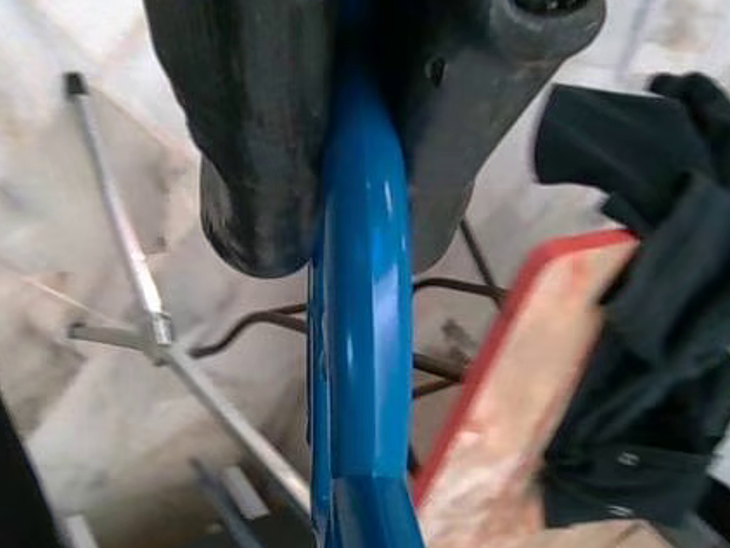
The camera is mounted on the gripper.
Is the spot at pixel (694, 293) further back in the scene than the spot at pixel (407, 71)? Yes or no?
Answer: Yes
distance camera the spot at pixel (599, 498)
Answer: Approximately 67.6 cm
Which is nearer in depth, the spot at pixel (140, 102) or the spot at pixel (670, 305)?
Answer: The spot at pixel (670, 305)
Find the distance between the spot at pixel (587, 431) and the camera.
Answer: Approximately 65.5 cm
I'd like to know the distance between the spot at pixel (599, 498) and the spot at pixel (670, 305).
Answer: Approximately 21.1 cm
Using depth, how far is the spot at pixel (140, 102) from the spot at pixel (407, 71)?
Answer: Approximately 101.5 cm
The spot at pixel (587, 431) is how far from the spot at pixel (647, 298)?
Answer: Approximately 15.0 cm
